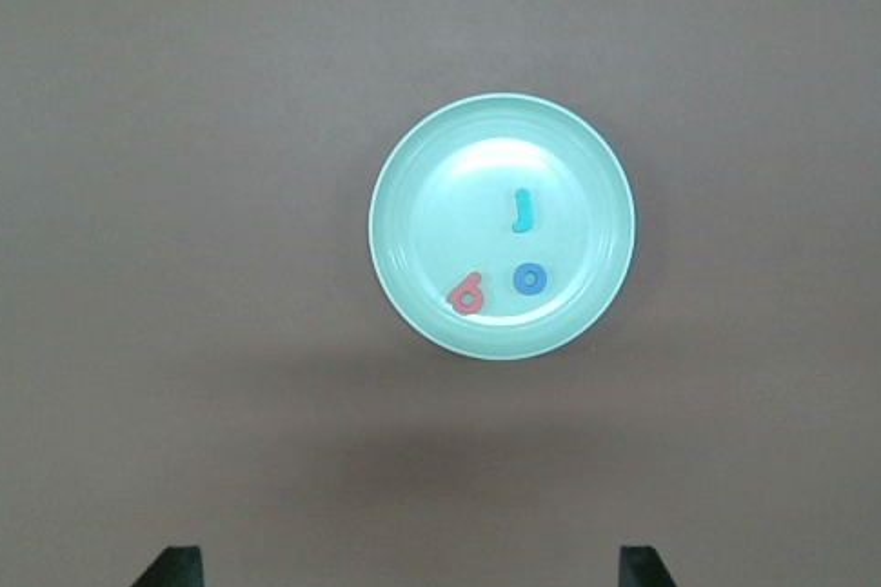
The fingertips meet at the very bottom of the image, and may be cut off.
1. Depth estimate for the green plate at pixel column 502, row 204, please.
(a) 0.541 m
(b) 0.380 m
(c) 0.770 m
a
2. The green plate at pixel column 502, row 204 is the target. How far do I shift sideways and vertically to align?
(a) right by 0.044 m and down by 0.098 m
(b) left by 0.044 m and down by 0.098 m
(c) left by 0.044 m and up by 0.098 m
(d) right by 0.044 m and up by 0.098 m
d
